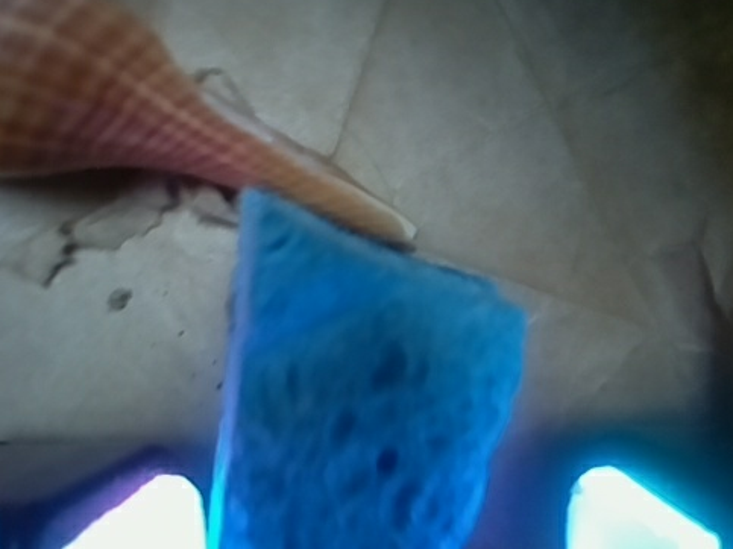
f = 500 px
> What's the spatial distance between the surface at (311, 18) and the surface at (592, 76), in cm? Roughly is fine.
5 cm
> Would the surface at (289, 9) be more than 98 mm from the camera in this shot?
no
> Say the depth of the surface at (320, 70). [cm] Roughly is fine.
7 cm
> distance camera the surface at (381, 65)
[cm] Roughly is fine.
8 cm
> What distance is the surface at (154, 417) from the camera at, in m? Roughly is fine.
0.07 m
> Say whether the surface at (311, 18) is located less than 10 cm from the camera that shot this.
yes
